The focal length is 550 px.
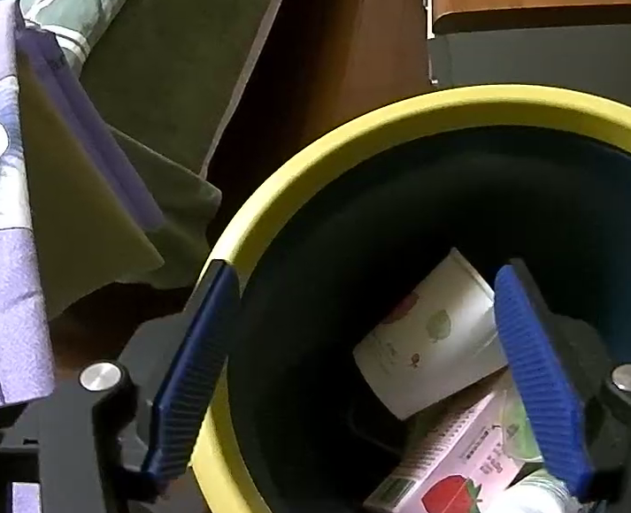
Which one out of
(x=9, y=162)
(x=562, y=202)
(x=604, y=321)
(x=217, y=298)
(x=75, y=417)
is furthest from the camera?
(x=604, y=321)

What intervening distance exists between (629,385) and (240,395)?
16.2 cm

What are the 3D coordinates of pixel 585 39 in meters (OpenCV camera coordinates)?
(0.268, -0.206, 0.459)

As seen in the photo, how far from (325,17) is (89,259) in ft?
4.291

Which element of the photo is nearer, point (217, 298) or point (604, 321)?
point (217, 298)

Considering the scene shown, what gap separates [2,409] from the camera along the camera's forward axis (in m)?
0.080

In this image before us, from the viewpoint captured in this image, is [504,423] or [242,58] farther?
[242,58]

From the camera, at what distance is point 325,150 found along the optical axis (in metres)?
0.240

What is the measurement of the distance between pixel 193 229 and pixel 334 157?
58.1 centimetres

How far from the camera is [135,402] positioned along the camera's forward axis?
0.267 feet

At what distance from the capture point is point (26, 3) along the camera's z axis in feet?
2.389

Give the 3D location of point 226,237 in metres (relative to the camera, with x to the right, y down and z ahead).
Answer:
(-0.037, -0.007, 0.226)

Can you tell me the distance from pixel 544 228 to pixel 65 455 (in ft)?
0.851

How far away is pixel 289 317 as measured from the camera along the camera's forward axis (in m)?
0.257

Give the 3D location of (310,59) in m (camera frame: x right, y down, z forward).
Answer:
(-0.020, -0.556, 1.473)

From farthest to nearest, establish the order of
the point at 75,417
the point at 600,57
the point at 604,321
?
1. the point at 600,57
2. the point at 604,321
3. the point at 75,417

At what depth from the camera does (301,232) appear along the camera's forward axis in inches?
9.74

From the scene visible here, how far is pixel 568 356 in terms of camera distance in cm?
8.4

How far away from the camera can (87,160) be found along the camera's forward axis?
45.3cm

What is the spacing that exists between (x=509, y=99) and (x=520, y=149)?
27mm

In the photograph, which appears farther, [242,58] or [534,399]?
[242,58]

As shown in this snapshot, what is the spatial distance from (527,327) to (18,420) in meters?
0.092

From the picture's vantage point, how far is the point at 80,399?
0.076 meters
